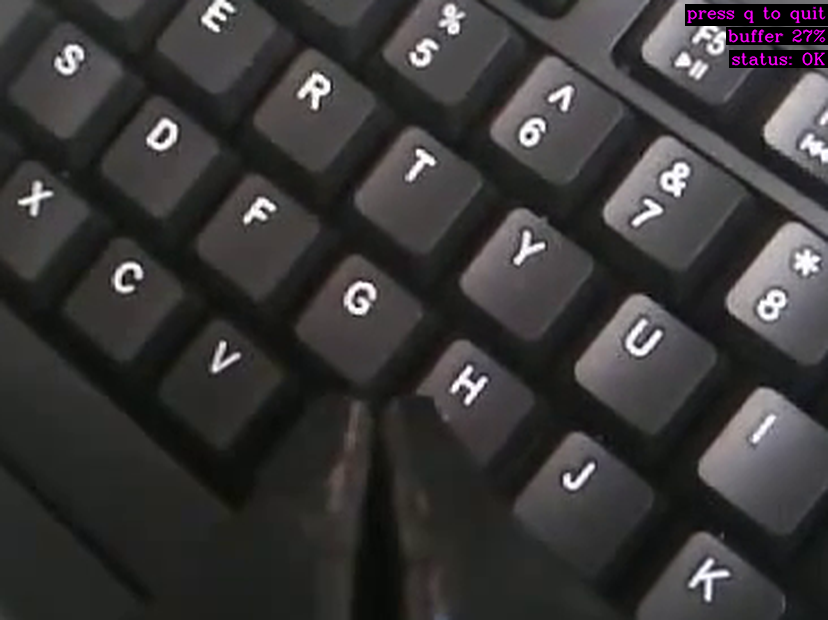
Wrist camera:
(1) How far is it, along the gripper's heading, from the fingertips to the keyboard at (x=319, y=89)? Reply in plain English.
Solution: Roughly 55 mm ahead of the tips.
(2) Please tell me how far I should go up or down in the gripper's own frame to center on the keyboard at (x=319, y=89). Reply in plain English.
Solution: Approximately 36 mm up.
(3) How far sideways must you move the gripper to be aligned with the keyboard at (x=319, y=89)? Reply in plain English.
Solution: I'd say 7 mm left.
